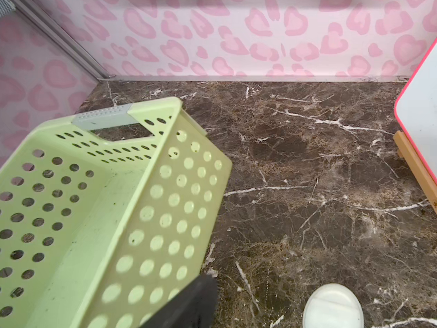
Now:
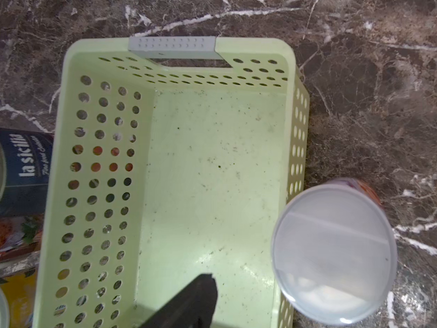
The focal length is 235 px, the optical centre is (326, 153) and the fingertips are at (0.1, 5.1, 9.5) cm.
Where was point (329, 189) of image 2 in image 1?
[331, 286]
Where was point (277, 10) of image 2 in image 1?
[294, 187]
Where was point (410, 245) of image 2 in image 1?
out of view
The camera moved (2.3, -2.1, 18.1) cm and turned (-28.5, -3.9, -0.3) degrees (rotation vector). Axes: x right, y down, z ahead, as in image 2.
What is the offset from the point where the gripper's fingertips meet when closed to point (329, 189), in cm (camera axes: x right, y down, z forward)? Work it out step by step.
Same point in image 1: (331, 286)
Lens distortion: small, but non-square pixels can throw off triangulation
Estimated depth ≈ 12.2 cm
Right of the camera ≈ 0.2 cm
Down from the camera ≈ 1.7 cm
Offset = (right, down, depth) - fingertips = (0.2, 1.7, 12.2) - (0.1, 5.1, 9.5) = (0.1, -3.4, 2.7) cm
Between the fingers? no
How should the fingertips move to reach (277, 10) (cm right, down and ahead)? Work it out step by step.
Same point in image 1: (294, 187)
Lens distortion: small, but non-square pixels can throw off triangulation
Estimated depth ≈ 26.1 cm
Right of the camera ≈ -5.4 cm
Down from the camera ≈ -14.8 cm
Offset = (right, down, depth) - fingertips = (-5.4, -14.8, 26.1) - (0.1, 5.1, 9.5) = (-5.5, -19.9, 16.6) cm
Between the fingers? no
